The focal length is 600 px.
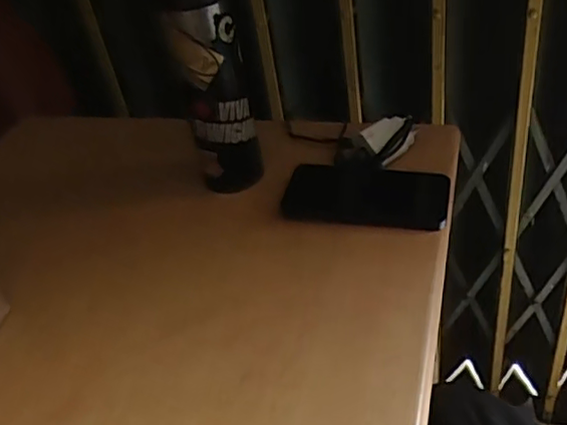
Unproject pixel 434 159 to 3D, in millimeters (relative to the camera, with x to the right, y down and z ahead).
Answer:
(153, -54, 606)

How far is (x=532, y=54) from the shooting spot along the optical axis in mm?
721

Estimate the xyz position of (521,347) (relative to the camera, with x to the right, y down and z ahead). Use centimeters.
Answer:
(49.6, 28.2, 123.4)

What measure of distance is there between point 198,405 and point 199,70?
0.283 metres

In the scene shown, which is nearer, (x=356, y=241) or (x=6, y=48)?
(x=356, y=241)

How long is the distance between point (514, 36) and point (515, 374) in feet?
2.494

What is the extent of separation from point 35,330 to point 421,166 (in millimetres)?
383

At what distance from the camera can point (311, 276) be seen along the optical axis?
0.517 meters

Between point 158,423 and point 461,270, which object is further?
point 461,270

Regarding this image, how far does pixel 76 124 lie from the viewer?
791 millimetres

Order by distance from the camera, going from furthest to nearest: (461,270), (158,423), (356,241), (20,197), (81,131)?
(461,270) → (81,131) → (20,197) → (356,241) → (158,423)

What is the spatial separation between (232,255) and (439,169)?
8.73 inches

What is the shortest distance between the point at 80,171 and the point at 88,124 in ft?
0.364

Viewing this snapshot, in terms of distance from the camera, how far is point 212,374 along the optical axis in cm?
45.5

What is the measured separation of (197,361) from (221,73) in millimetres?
261

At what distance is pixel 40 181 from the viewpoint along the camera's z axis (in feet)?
2.281

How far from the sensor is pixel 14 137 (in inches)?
30.23

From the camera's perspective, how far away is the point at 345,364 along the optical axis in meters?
0.449

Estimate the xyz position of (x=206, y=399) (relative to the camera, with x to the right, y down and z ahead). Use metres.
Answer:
(-0.056, 0.135, 0.439)

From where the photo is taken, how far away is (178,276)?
1.779 ft

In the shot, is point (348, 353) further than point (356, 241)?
No

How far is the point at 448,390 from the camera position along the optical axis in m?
0.592

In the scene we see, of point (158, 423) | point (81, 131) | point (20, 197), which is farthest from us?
point (81, 131)
